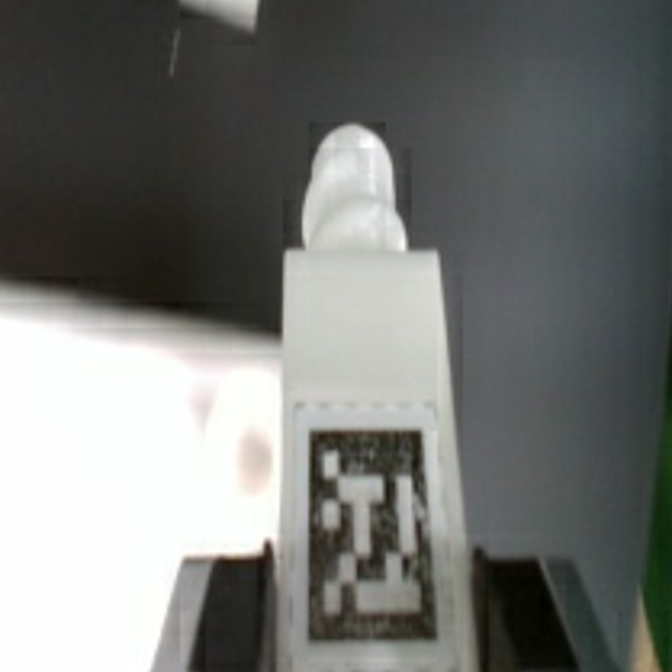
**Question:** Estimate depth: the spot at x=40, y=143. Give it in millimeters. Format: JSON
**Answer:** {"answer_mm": 201}

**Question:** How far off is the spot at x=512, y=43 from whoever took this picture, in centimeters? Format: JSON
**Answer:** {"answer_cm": 22.9}

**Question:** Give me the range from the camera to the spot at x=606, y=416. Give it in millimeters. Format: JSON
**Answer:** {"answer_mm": 246}

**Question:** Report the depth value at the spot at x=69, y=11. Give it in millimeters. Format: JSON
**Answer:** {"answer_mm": 201}

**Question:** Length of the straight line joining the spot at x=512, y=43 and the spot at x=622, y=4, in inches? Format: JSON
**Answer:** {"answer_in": 2.2}

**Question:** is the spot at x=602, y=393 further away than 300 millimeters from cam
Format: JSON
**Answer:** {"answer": false}

